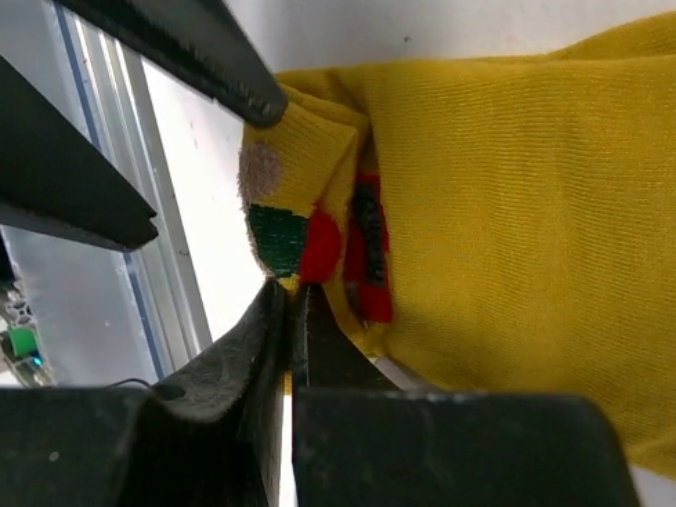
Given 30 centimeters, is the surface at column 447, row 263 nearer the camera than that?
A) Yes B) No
A
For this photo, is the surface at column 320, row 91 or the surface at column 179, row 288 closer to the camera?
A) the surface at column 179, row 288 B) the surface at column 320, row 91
B
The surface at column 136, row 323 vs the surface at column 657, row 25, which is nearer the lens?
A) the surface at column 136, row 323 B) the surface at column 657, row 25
B
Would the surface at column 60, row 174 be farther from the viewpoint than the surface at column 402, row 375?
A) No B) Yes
A
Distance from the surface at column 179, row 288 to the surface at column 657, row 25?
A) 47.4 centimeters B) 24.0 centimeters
B
